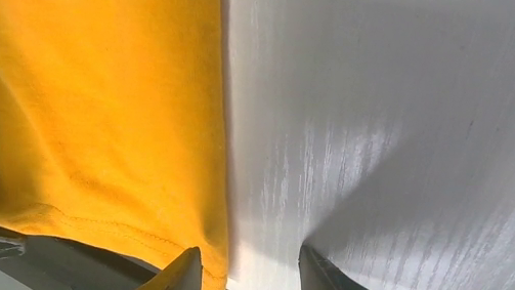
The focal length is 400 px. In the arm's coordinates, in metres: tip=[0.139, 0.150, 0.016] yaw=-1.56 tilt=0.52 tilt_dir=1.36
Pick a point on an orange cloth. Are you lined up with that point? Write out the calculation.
Orange cloth: pixel (83, 60)
Going straight down, the gripper lands at: (261, 228)
Gap right in the picture: about -0.062 m
Gap up in the picture: about 0.059 m
Picture right, in the arm's axes = (cos(yaw), sin(yaw)) = (cos(-1.56), sin(-1.56)) = (0.011, -1.000)
Picture up, in the arm's axes = (-sin(yaw), cos(yaw)) = (1.000, 0.011)
Move = gap right * picture right + gap up * picture up = -0.062 * (0.011, -1.000) + 0.059 * (1.000, 0.011) = (0.058, 0.063) m
New position = tip + move = (0.139, 0.150) + (0.058, 0.063) = (0.197, 0.213) m
Length of the move = sqrt(0.058^2 + 0.063^2) = 0.086 m
Lined up (within 0.02 m)? 0.086 >= 0.02, so no
